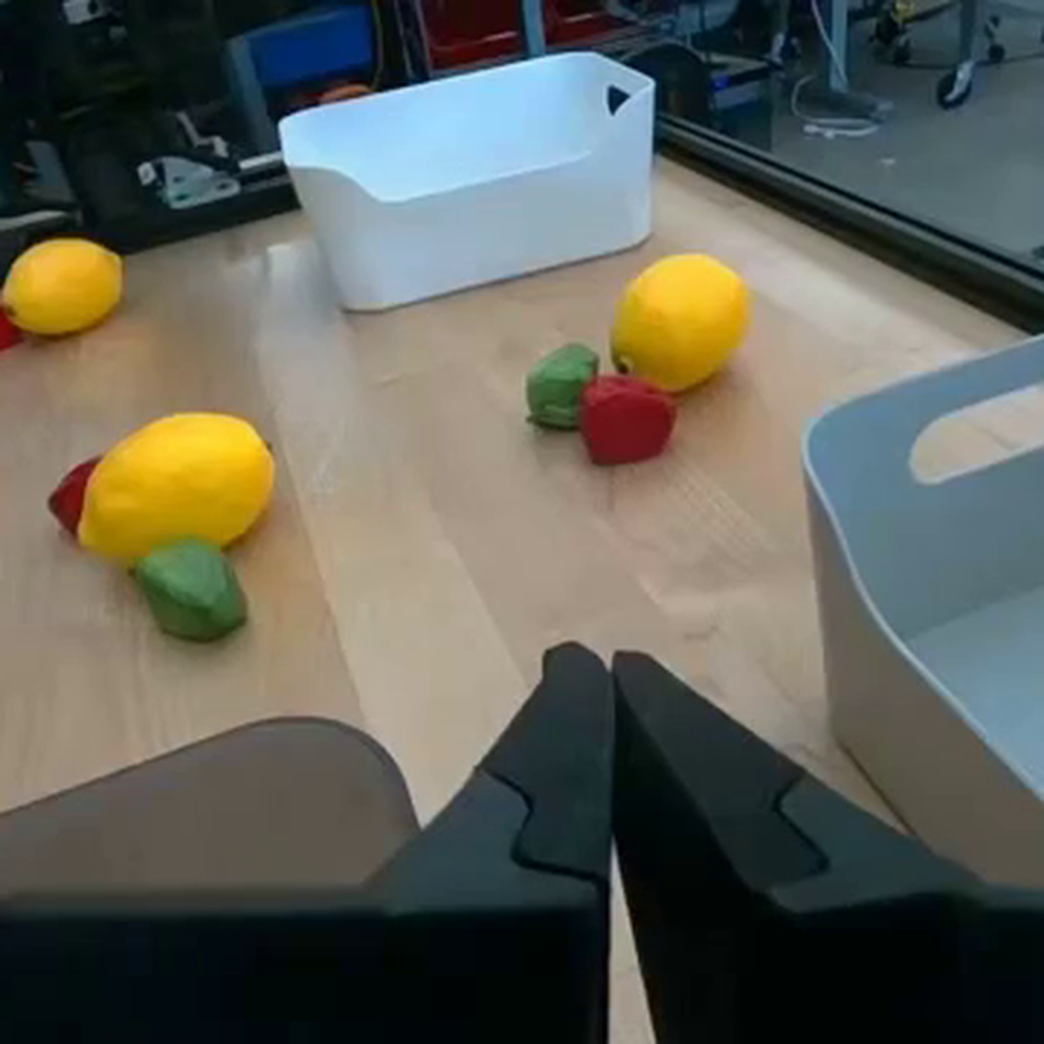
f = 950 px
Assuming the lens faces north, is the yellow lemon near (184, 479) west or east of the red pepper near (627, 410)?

West

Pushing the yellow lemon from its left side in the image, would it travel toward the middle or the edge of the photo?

The middle

